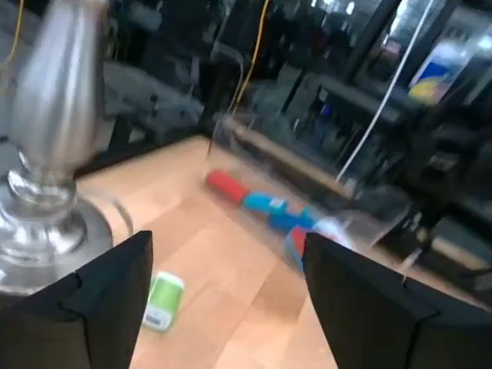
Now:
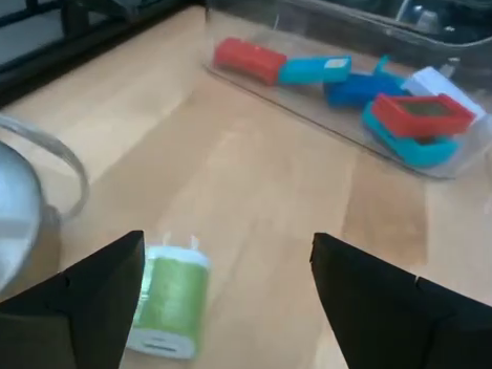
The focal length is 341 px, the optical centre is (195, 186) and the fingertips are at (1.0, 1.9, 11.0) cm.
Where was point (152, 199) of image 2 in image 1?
[156, 253]
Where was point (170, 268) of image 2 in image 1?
[165, 283]
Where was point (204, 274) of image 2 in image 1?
[180, 291]
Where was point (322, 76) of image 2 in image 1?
[268, 208]
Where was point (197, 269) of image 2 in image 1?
[177, 288]
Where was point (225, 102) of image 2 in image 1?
[206, 209]
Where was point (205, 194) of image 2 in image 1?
[185, 258]
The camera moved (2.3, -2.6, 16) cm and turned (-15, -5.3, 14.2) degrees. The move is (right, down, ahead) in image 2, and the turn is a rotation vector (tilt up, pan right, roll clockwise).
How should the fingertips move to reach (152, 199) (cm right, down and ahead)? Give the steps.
Match in image 1: (156, 253)
Lens distortion: small
With the camera's turn undone = (156, 253) rotated by (15, 5.3, -14.2) degrees = (194, 167)
Parallax in x = 194 - 152 = 42 px
Pixels from centre = 194 - 195 = -1 px
Depth = (focal length * move right - pixels from centre * move ahead) / parallax = (341 * 2.3 - (-1) * 16) / 42 = (784.3 - (-16)) / 42 = 800.3 / 42 = 19.1 cm
Right of the camera = (x - centre x) * depth / focal length = (152 - 195) * 19.1 / 341 = -2.4 cm
Down from the camera = (y - centre y) * depth / focal length = (199 - 186) * 19.1 / 341 = 0.7 cm
From the fingertips = (right, down, depth) - fingertips = (-2.4, 0.7, 19.1) - (1.0, 1.9, 11.0) = (-3.4, -1.2, 8.1) cm
If I closed now, would that point be between the fingertips? no
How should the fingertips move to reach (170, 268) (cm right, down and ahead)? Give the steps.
Match in image 1: (165, 283)
Lens distortion: small
With the camera's turn undone = (165, 283) rotated by (15, 5.3, -14.2) degrees = (210, 192)
Parallax in y = 192 - 268 = -76 px
Pixels from centre = 192 - 186 = 6 px
Depth = (focal length * move down - pixels from centre * move ahead) / parallax = (341 * (-2.6) - 6 * 16) / (-76) = (-886.6 - 96) / (-76) = -982.6 / (-76) = 12.9 cm
Right of the camera = (x - centre x) * depth / focal length = (170 - 195) * 12.9 / 341 = -0.9 cm
Down from the camera = (y - centre y) * depth / focal length = (268 - 186) * 12.9 / 341 = 3.1 cm
From the fingertips = (right, down, depth) - fingertips = (-0.9, 3.1, 12.9) - (1.0, 1.9, 11.0) = (-1.9, 1.2, 1.9) cm
If I closed now, would that point be between the fingertips? maybe
